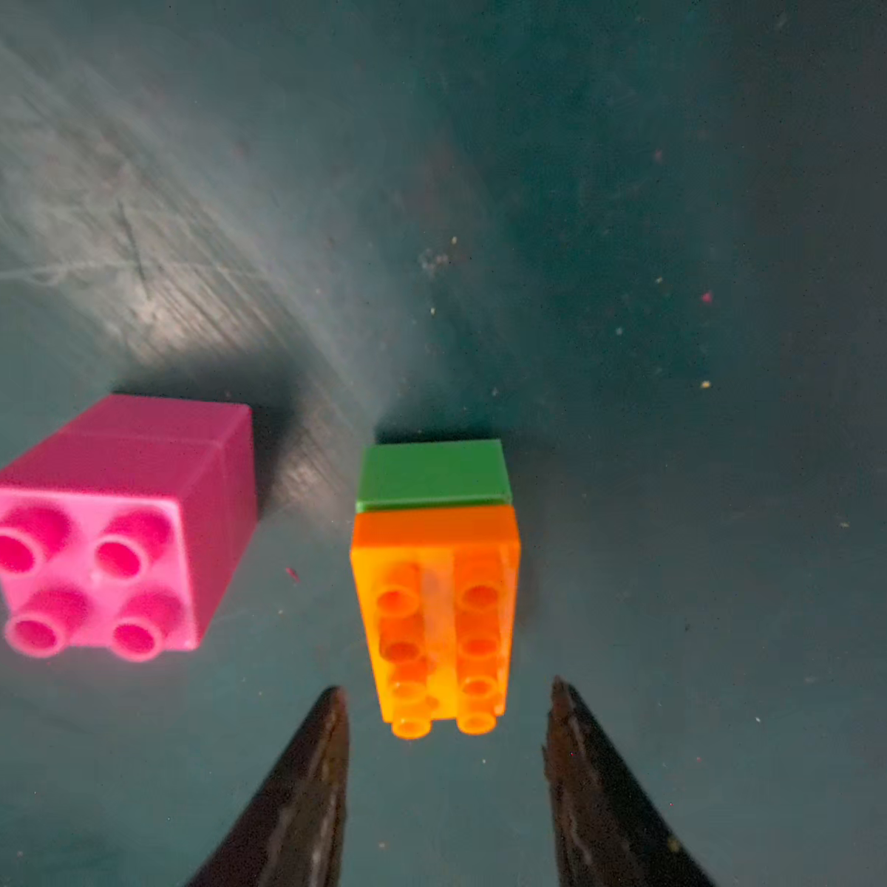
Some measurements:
> Which direction would be a mistaken instruction for sliding from the orange brick at (437, 615) over to the tall pink block at (114, 523) in this image, right or left? Answer in JSON.
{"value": "right"}
> If you cropped rows off the bottom of the photo one at a time, which of the green brick at (434, 475) or the orange brick at (437, 615) would disappear first? Answer in JSON.
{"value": "the orange brick"}
> If the next step is grabbing the tall pink block at (114, 523), which way, left or right in the camera image, should the gripper head? Answer in JSON.
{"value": "left"}
